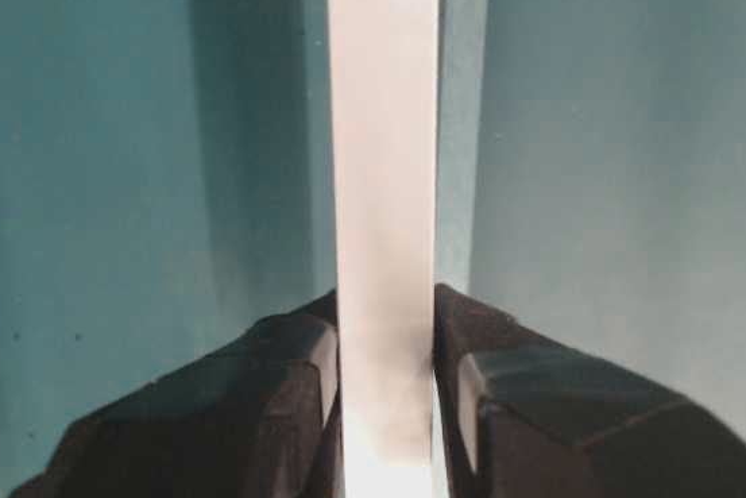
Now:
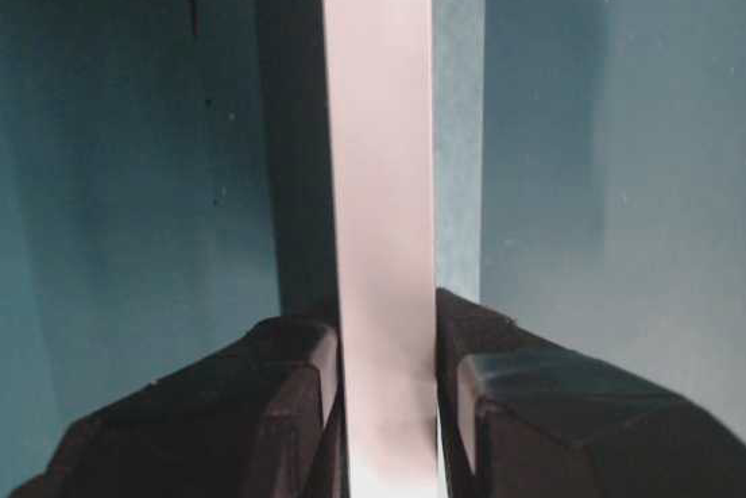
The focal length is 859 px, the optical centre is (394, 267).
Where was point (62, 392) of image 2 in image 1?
[193, 206]
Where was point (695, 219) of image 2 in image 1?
[624, 105]
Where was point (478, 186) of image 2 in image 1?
[481, 77]
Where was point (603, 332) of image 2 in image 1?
[559, 180]
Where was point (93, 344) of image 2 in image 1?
[216, 174]
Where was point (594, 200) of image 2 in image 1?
[557, 90]
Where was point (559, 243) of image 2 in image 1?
[532, 118]
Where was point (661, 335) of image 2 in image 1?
[597, 184]
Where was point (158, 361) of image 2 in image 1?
[259, 187]
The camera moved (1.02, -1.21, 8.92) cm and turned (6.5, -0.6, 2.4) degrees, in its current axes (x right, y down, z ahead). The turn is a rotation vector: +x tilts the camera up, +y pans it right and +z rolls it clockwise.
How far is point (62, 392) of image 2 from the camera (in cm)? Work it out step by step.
In image 1: (193, 206)
Lens distortion: small
Without the rotation = (193, 206) rotated by (-6.5, 0.6, -2.4) degrees = (202, 312)
Parallax in x = 202 − 62 = 140 px
Pixels from centre = 202 − 394 = -192 px
Depth = (focal length × move right − pixels from centre × move ahead) / parallax = (859 × 1.02 − (-192) × 8.92) / 140 = (876.18 − (-1712.64)) / 140 = 2588.82 / 140 = 18.5 cm
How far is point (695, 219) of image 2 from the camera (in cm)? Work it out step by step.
In image 1: (624, 105)
Lens distortion: small
Without the rotation = (624, 105) rotated by (-6.5, 0.6, -2.4) degrees = (625, 194)
Parallax in x = 625 − 695 = -70 px
Pixels from centre = 625 − 394 = 231 px
Depth = (focal length × move right − pixels from centre × move ahead) / parallax = (859 × 1.02 − 231 × 8.92) / (-70) = (876.18 − 2060.52) / (-70) = -1184.34 / (-70) = 16.9 cm
